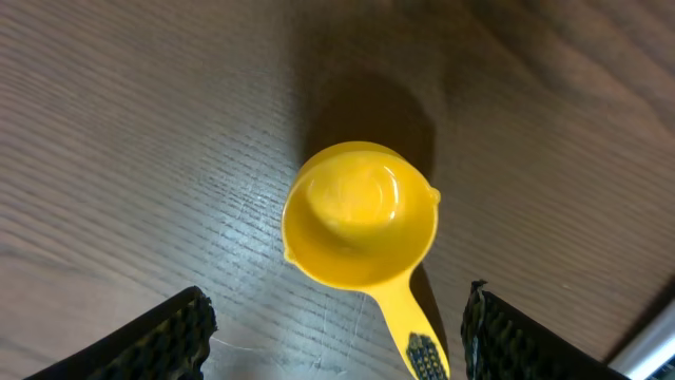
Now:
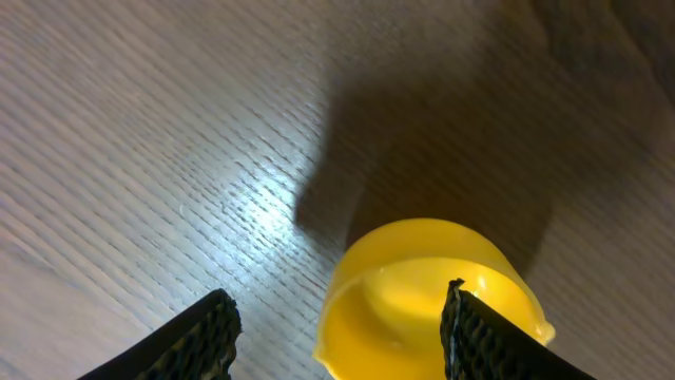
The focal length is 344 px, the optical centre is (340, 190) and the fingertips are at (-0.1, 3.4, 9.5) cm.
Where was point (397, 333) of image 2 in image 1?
[346, 241]
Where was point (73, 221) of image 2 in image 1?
[84, 222]
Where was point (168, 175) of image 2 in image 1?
[149, 166]
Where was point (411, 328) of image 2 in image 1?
[357, 236]
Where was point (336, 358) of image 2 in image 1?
[303, 258]
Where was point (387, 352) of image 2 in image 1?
[343, 256]
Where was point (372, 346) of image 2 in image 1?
[332, 250]
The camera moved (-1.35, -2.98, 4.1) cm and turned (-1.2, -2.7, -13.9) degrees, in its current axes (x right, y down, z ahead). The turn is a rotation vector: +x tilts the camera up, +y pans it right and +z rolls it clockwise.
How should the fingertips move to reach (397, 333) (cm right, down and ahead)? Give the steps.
Match in image 1: (346, 241)
Lens distortion: small
Without the rotation = (346, 241) rotated by (1.2, 2.7, 13.9) degrees = (350, 236)
Disparity in y = 236 - 333 = -97 px
Pixels from centre = 236 - 190 = 46 px
Depth = (focal length * move down - pixels from centre * move ahead) / disparity = (344 * (-2.98) - 46 * 4.1) / (-97) = (-1025.12 - 188.6) / (-97) = -1213.72 / (-97) = 12.5 cm
Right of the camera = (x - centre x) * depth / focal length = (397 - 340) * 12.5 / 344 = 2.1 cm
Down from the camera = (y - centre y) * depth / focal length = (333 - 190) * 12.5 / 344 = 5.2 cm
Offset = (right, down, depth) - fingertips = (2.1, 5.2, 12.5) - (-0.1, 3.4, 9.5) = (2.2, 1.8, 3.0) cm
If I closed now, would that point be between the fingertips? no
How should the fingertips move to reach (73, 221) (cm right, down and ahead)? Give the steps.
Match in image 1: (84, 222)
Lens distortion: small
Without the rotation = (84, 222) rotated by (1.2, 2.7, 13.9) degrees = (109, 155)
Disparity in y = 155 - 221 = -66 px
Pixels from centre = 155 - 190 = -35 px
Depth = (focal length * move down - pixels from centre * move ahead) / disparity = (344 * (-2.98) - (-35) * 4.1) / (-66) = (-1025.12 - (-143.5)) / (-66) = -881.62 / (-66) = 13.4 cm
Right of the camera: about -10.6 cm
Down from the camera: about 1.2 cm
Offset = (right, down, depth) - fingertips = (-10.6, 1.2, 13.4) - (-0.1, 3.4, 9.5) = (-10.5, -2.2, 3.9) cm
If I closed now, would that point be between the fingertips? no
